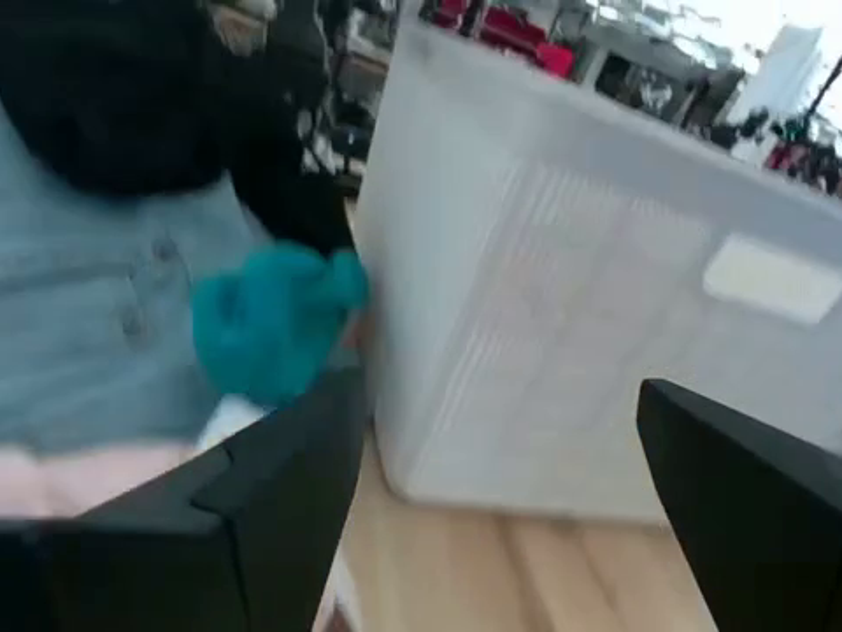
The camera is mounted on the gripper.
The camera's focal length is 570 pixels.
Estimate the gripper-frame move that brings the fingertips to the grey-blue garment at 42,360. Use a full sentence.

The TCP reaches the grey-blue garment at 42,360 after a tool-frame translation of 17.2 cm left, 4.1 cm down and 11.0 cm forward.

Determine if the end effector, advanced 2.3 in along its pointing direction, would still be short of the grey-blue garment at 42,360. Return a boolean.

True

